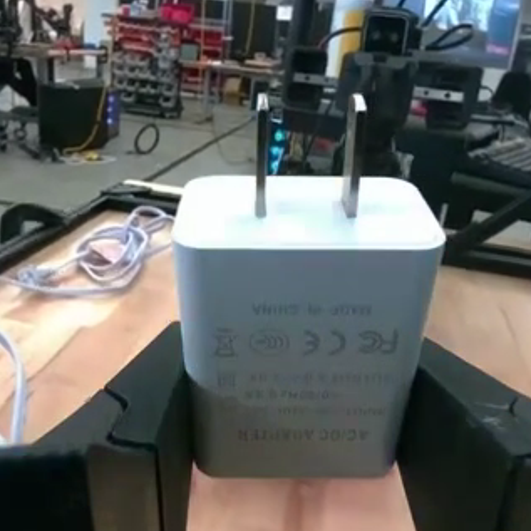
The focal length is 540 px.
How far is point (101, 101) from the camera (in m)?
4.092
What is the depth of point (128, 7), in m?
4.636
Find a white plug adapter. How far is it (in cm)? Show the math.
Position in the image: (309, 324)
Edge pixels: (176, 286), (433, 286)
Size in the image = 433 - 176 = 257 px
True size: about 3.6 cm
Distance = focal length * true size / size in the image = 540 * 3.6 / 257 = 7.6 cm
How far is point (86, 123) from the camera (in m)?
4.113
